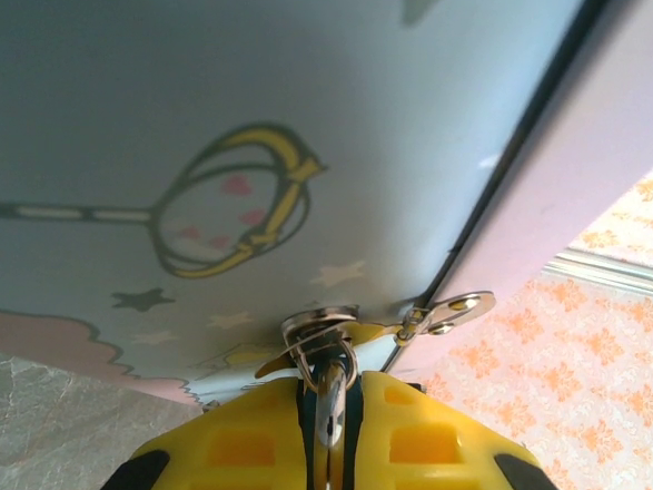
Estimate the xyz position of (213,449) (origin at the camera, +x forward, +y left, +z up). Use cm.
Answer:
(6.7, 1.7, -3.1)

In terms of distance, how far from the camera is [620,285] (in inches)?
28.44

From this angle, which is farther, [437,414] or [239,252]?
[437,414]

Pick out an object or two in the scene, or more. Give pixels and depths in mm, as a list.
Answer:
- key [329,420]: 67 mm
- metal hasp plate [454,306]: 78 mm

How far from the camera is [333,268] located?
62mm

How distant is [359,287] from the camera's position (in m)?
0.069

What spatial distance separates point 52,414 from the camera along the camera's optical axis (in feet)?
0.515

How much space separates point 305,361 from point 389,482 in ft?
0.083

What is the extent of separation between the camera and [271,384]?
0.286 feet

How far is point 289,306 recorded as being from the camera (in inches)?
2.79

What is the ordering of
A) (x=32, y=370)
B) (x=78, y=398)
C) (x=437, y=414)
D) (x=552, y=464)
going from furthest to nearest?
(x=552, y=464) → (x=78, y=398) → (x=32, y=370) → (x=437, y=414)

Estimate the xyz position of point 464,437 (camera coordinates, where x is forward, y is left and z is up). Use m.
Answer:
(0.067, -0.021, -0.030)

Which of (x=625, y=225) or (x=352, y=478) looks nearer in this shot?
(x=352, y=478)

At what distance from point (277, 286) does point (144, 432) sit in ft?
0.696

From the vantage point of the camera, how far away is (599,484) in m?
0.616

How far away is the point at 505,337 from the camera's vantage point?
0.704 m

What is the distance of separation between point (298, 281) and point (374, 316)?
0.076ft

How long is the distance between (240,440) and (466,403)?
0.669 metres
